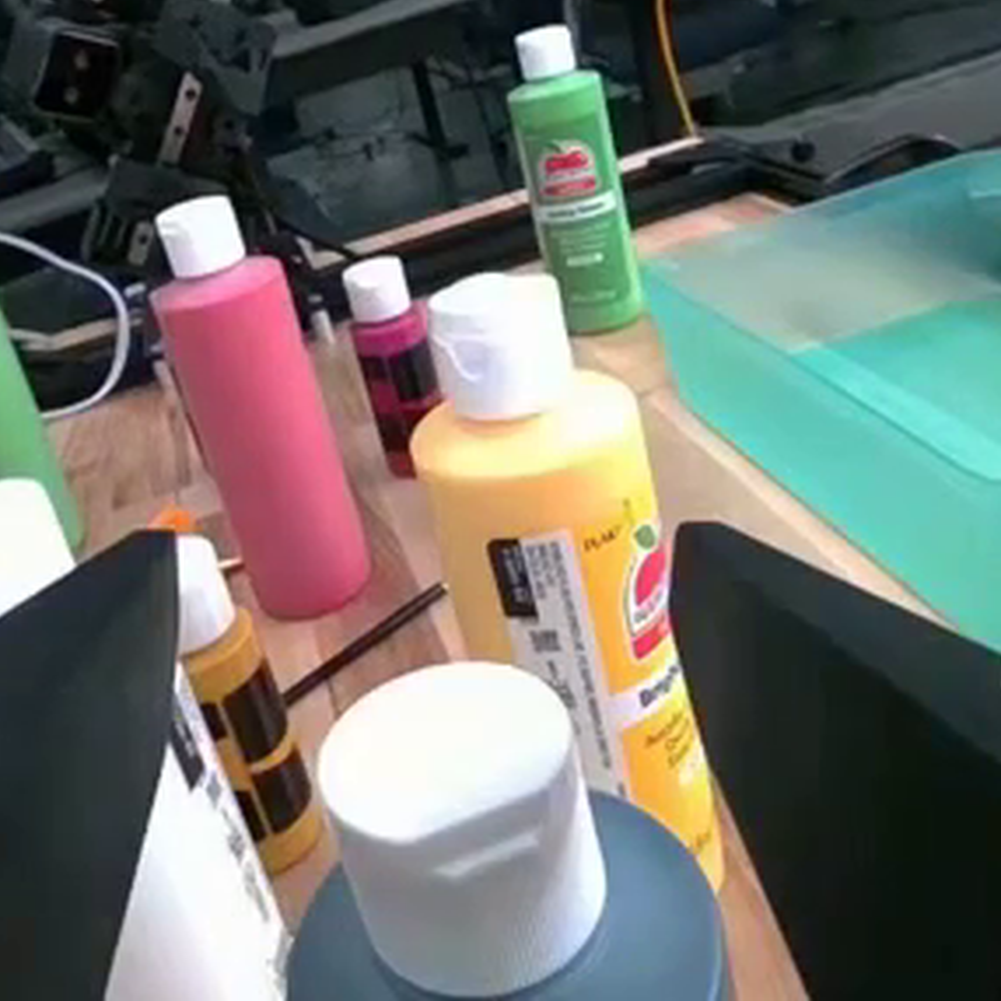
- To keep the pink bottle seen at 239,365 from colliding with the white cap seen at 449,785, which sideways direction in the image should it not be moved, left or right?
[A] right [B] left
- [A]
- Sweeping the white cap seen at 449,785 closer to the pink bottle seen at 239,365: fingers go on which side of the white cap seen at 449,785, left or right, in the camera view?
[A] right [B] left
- [A]
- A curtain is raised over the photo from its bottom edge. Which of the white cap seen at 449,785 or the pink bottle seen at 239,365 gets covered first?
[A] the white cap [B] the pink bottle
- [A]
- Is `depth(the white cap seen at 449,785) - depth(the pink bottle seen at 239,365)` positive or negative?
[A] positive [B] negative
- [B]
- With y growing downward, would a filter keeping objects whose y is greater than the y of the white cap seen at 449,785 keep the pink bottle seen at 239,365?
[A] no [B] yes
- [A]
